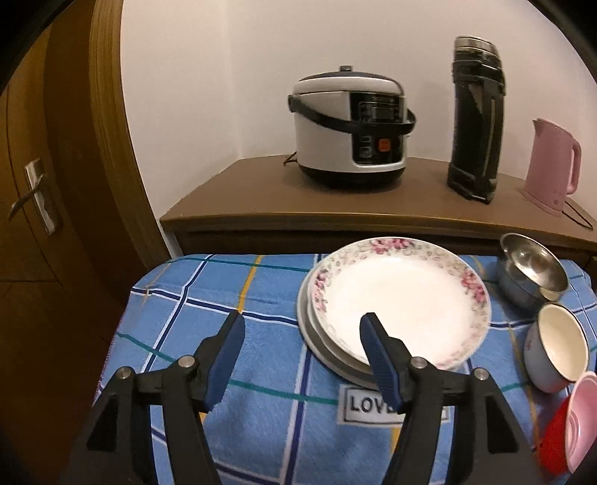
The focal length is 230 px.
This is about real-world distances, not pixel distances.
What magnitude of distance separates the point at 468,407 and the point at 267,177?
1.612 feet

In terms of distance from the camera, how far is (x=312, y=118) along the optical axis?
29.9 centimetres

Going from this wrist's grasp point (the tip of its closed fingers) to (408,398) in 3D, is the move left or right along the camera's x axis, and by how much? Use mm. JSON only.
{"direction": "right", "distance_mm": 36}

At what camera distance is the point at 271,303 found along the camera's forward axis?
0.243m

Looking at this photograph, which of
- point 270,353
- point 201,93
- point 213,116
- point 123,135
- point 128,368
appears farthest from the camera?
point 213,116

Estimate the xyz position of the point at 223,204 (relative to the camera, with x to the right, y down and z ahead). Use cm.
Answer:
(-13.1, -8.9, 36.9)

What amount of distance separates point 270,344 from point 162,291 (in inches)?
6.72

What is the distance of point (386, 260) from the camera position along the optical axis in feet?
0.845

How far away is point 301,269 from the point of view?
0.284 m

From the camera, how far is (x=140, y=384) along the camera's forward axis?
61 mm

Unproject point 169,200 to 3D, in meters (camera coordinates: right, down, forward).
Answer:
(-0.251, -0.108, 0.379)

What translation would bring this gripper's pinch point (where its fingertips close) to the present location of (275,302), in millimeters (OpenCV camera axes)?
(-27, 15, 113)

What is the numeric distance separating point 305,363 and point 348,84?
0.350 m

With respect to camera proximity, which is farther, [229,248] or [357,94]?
[229,248]

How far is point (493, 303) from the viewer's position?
0.203m

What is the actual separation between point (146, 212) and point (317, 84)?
0.337 metres

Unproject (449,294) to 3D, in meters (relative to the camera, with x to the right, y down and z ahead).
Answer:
(0.160, 0.041, 0.205)

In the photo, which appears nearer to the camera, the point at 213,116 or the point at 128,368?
the point at 128,368

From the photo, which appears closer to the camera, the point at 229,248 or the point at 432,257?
the point at 432,257

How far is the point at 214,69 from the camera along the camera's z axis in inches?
16.66

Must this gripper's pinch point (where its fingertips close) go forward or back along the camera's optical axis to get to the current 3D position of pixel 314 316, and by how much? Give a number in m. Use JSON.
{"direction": "forward", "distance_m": 0.058}

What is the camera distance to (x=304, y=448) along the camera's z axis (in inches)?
4.89

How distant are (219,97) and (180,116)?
0.196m

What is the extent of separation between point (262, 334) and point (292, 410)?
0.082 metres

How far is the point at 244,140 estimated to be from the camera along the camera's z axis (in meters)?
0.633

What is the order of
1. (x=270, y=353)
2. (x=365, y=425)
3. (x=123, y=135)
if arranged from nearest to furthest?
(x=365, y=425) → (x=270, y=353) → (x=123, y=135)

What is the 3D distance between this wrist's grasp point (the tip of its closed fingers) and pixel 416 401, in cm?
8.5
